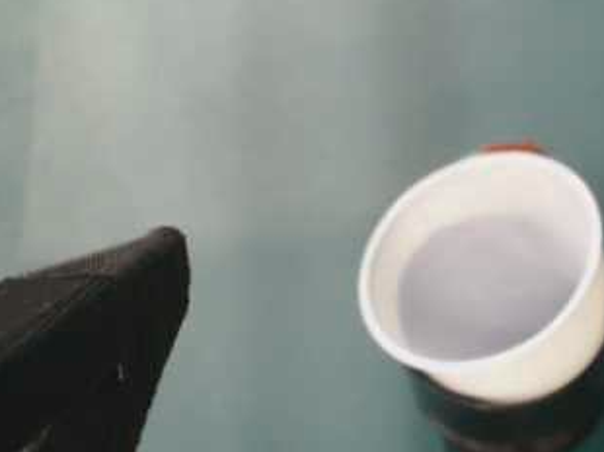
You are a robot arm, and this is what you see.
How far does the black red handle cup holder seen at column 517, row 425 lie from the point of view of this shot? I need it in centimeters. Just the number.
38.4
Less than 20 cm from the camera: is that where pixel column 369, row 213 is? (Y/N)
N.
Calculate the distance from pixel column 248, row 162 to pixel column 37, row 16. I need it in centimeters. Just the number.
14.3
